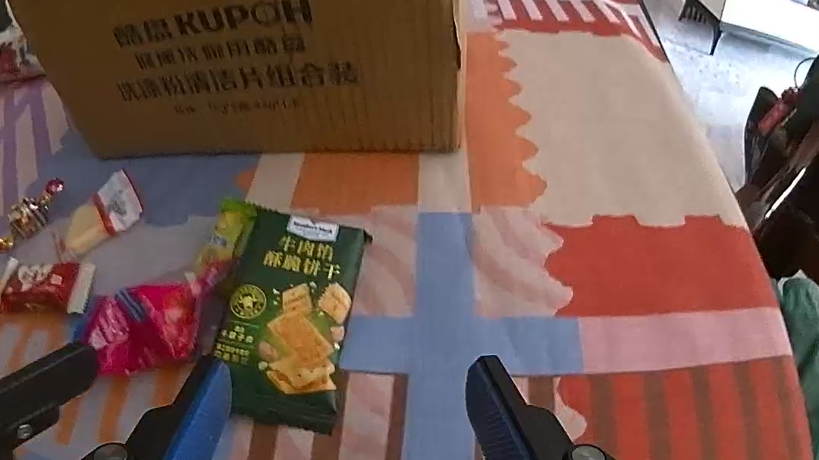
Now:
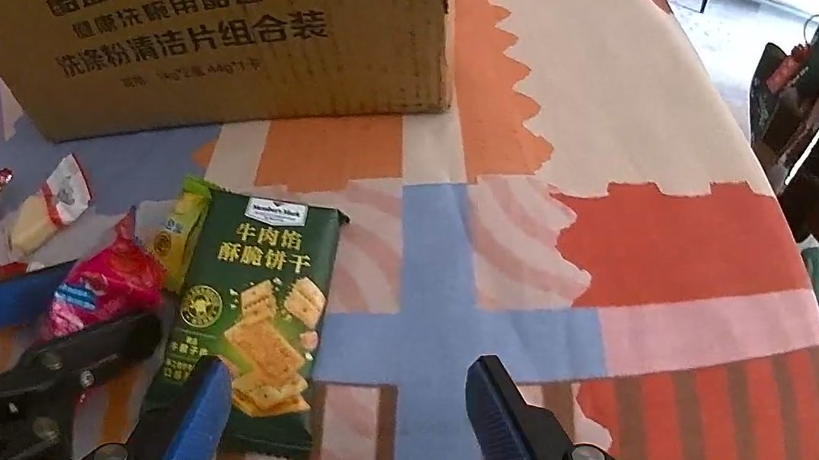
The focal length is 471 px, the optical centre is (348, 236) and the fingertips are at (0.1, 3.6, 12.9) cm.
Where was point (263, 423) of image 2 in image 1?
[296, 400]
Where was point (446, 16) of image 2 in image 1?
[459, 71]
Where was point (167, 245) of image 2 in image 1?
[215, 257]
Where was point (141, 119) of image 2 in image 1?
[188, 144]
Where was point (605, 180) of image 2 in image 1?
[590, 212]
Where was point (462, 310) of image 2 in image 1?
[465, 316]
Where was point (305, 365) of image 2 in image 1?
[334, 352]
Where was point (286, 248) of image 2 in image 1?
[321, 258]
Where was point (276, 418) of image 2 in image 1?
[308, 395]
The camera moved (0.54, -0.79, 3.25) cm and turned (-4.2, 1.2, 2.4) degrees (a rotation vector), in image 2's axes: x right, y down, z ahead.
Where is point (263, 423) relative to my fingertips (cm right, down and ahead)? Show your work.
Same point in image 1: (296, 400)
Lens distortion: too large to triangulate
Estimated depth ≈ 12.5 cm
Right of the camera ≈ -2.4 cm
Down from the camera ≈ 5.3 cm
From the fingertips = (right, down, depth) − fingertips = (-2.4, 5.3, 12.5) − (0.1, 3.6, 12.9) = (-2.5, 1.7, -0.4) cm
Would the fingertips close on that exact spot? maybe
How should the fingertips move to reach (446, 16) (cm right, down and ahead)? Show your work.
Same point in image 1: (459, 71)
Lens distortion: too large to triangulate
Estimated depth ≈ 15.4 cm
Right of the camera ≈ 3.5 cm
Down from the camera ≈ -7.9 cm
From the fingertips = (right, down, depth) − fingertips = (3.5, -7.9, 15.4) − (0.1, 3.6, 12.9) = (3.4, -11.5, 2.5) cm
Would the fingertips close on that exact spot? no
